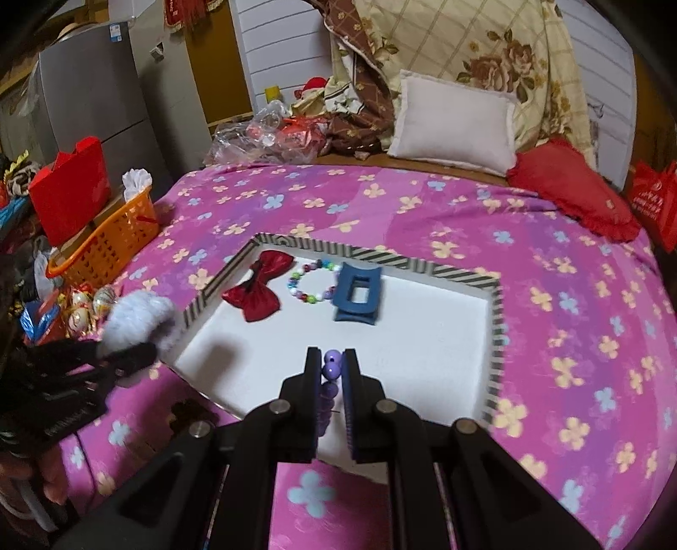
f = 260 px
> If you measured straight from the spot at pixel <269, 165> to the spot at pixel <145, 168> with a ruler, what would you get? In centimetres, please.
85.4 cm
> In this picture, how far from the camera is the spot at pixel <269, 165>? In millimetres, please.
704 mm
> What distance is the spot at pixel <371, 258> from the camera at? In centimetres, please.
30.5 cm
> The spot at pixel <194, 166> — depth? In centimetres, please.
138.8 cm
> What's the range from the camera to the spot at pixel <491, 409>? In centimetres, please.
15.7 cm
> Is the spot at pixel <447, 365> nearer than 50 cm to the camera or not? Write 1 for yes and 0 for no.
1
